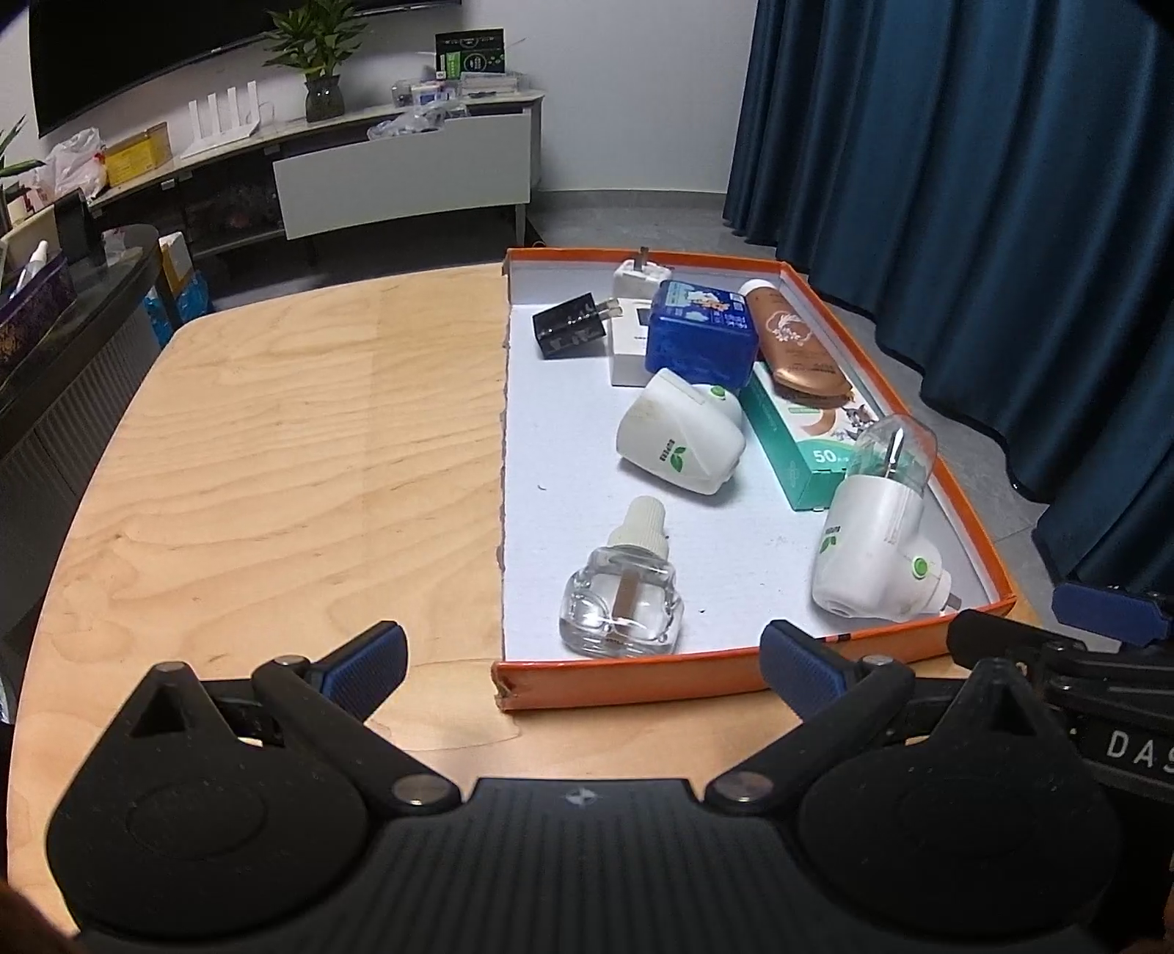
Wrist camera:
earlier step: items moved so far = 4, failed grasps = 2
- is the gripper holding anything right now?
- no, nothing between the jaws
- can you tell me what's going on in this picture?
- a black gripper with blue pads is open over a wooden table, facing a shallow orange-edged tray that holds plug-in devices, a clear bottle, a brown tube and a few boxes.
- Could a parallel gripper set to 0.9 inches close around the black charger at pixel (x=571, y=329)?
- no
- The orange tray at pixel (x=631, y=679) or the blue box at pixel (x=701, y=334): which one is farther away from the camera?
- the blue box
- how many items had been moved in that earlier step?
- 4 items had been moved.
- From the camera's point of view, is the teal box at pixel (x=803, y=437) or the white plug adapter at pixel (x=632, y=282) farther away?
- the white plug adapter
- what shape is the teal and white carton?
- it's a rectangular box.
